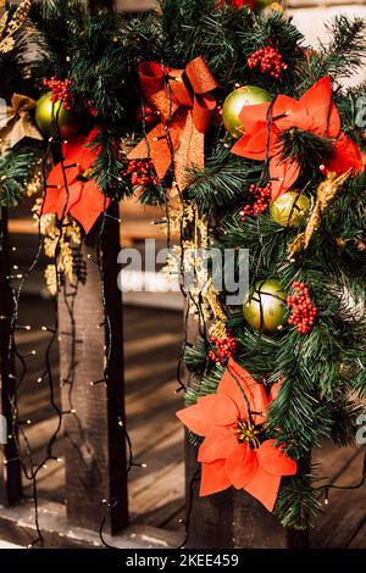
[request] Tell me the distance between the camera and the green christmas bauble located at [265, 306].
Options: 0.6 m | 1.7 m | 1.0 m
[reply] 1.7 m
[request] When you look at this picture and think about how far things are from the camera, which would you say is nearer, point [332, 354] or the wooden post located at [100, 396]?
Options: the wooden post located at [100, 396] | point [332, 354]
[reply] point [332, 354]
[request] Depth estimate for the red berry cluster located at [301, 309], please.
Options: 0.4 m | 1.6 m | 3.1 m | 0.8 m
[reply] 1.6 m
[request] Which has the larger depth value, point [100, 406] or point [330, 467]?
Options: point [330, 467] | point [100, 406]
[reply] point [330, 467]
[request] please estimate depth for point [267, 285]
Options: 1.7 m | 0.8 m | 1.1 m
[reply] 1.7 m
